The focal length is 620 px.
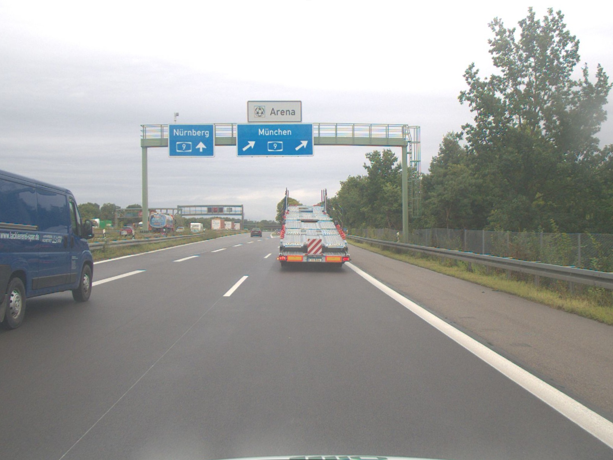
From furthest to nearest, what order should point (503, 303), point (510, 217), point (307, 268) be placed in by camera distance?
1. point (510, 217)
2. point (307, 268)
3. point (503, 303)

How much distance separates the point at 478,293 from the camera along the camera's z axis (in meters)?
15.0

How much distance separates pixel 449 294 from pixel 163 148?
1304 inches

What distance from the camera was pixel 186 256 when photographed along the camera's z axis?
30.4m

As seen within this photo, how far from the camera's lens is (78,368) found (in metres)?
6.65

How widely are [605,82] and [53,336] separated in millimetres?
28090

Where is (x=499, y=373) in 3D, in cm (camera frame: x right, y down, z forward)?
(212, 150, 680)

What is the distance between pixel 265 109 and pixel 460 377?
3910 cm

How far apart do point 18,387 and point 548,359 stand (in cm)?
584

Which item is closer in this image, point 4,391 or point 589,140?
point 4,391

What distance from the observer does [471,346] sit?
8.18 metres

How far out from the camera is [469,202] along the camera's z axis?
37.6 meters

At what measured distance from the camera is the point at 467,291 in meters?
15.3

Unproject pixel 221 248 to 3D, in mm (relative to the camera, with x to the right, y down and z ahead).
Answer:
(-5857, 1232, 42614)

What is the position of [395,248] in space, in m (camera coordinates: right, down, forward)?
(5.31, 1.07, 36.94)

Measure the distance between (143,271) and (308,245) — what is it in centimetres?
555

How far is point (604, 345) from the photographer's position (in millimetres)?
8226

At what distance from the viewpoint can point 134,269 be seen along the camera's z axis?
21392 millimetres

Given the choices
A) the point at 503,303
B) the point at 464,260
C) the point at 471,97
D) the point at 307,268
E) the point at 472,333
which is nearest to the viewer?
the point at 472,333

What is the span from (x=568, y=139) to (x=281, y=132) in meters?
21.4

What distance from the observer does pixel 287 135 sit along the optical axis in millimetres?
44209

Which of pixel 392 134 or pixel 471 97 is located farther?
pixel 392 134

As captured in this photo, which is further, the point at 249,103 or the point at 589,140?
the point at 249,103
